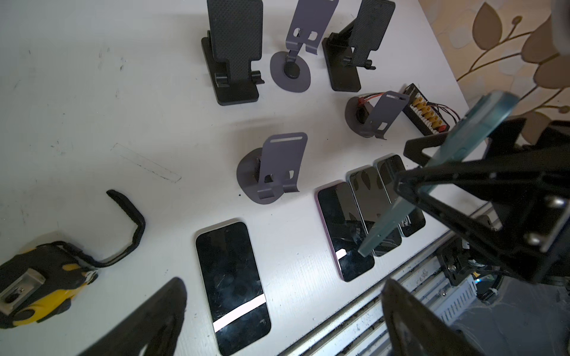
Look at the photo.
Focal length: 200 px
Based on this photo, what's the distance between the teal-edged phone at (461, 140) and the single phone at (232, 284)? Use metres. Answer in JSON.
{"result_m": 0.276}
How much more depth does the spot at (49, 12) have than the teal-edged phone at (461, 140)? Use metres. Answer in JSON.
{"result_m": 0.154}
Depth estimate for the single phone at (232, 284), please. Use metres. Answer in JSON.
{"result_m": 0.266}
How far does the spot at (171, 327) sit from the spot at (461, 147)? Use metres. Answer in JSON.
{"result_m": 0.172}
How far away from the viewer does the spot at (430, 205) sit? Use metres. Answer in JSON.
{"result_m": 0.129}
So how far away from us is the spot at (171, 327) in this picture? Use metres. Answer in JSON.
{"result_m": 0.084}
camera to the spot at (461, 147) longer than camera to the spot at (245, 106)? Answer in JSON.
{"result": false}
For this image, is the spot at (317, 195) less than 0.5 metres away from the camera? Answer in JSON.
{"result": true}
